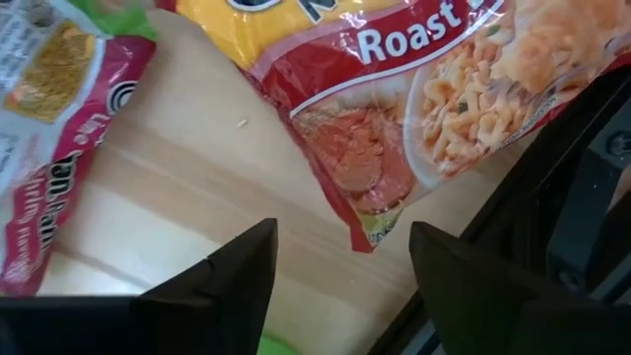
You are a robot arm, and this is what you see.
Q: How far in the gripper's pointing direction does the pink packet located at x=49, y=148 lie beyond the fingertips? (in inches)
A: 0.5 inches
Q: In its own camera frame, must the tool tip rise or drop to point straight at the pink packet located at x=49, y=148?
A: Up
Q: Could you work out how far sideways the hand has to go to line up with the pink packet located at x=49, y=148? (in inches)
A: 4.1 inches left
